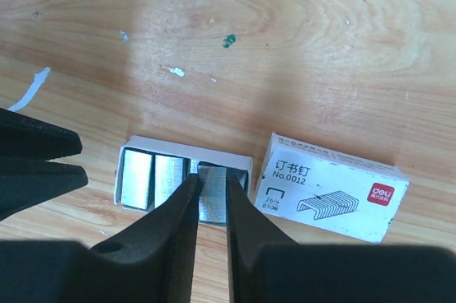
**Question:** Would the small white labelled box seen at (x=326, y=188) go between two walls 1 cm apart? Answer in JSON.
**Answer:** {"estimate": false}

